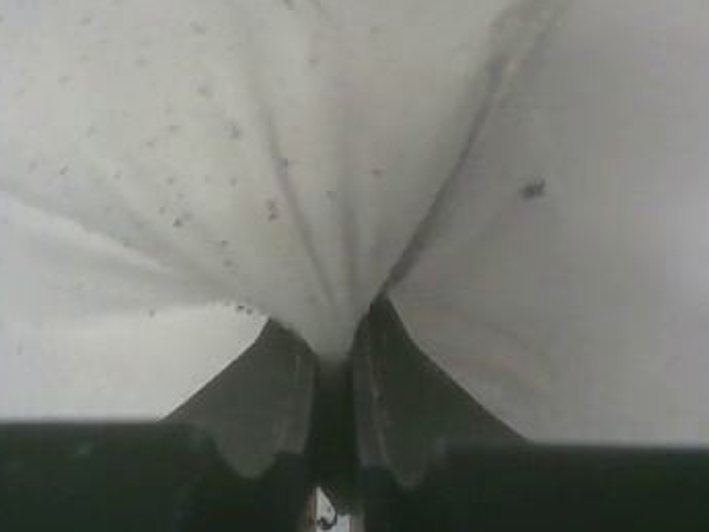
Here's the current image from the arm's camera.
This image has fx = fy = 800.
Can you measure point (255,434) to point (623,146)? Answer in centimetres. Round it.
35 centimetres.
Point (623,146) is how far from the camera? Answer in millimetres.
386 millimetres.
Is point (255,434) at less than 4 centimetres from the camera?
No.
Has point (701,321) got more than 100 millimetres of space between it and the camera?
Yes.
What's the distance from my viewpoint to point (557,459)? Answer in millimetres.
33 millimetres.
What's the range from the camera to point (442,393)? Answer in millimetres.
91 millimetres.
